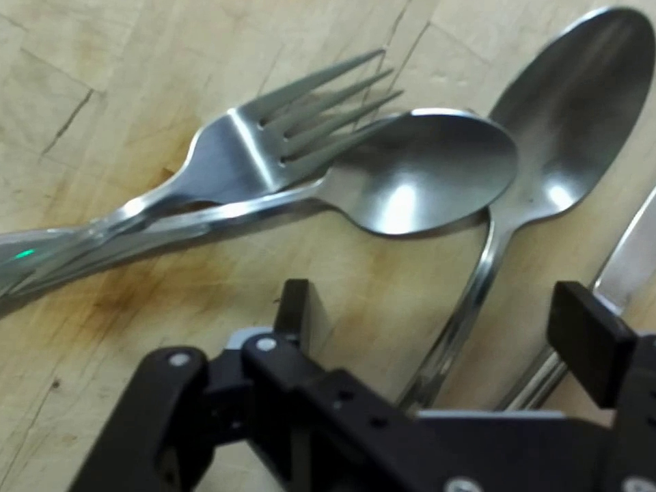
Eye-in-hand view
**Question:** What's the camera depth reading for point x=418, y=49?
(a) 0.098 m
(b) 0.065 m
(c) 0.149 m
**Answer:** c

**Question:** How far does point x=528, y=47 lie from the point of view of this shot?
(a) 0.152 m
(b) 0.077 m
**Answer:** a

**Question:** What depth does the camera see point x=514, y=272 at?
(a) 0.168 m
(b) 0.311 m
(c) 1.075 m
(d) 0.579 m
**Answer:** a

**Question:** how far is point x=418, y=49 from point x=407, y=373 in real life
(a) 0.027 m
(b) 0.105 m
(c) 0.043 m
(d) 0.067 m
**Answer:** b

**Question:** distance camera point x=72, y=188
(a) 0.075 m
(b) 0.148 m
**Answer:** b

